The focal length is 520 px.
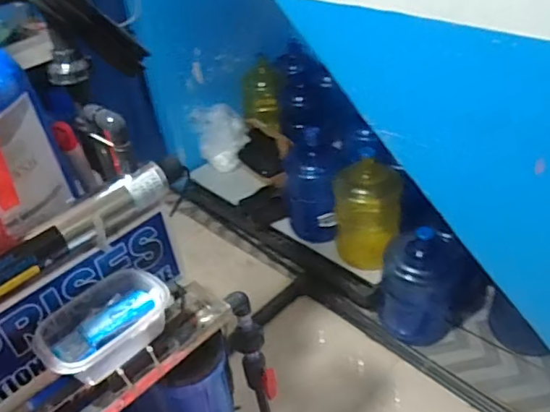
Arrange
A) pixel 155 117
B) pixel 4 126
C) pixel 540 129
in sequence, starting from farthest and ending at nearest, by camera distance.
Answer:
pixel 155 117 → pixel 540 129 → pixel 4 126

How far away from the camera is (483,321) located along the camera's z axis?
6.427 feet

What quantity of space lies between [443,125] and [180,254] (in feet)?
4.58

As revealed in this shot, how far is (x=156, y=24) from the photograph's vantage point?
225.5 centimetres

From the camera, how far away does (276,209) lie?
2.31m

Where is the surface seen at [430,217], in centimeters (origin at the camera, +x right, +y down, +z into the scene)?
(55.1, 4.2, 182.0)

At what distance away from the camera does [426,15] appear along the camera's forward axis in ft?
4.05

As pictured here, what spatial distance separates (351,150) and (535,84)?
101.9 cm

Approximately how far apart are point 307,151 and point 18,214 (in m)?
1.36

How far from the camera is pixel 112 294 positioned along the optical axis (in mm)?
788

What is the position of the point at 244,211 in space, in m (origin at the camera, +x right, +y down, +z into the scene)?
(-0.135, 0.024, 2.318)

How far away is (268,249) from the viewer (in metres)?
2.34

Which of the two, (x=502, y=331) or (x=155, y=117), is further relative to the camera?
(x=155, y=117)

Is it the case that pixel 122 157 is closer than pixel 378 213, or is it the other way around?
pixel 122 157

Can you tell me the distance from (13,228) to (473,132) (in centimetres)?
106.9

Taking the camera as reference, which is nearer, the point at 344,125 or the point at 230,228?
the point at 344,125

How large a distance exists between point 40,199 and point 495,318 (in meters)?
1.75

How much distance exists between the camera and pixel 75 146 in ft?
2.75

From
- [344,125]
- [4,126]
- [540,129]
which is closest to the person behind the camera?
[4,126]

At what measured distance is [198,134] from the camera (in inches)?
98.89

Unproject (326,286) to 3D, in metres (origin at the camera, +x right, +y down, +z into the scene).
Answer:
(0.208, 0.329, 2.100)

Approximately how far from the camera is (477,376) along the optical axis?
6.172 ft

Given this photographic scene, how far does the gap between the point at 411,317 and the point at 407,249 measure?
0.782ft
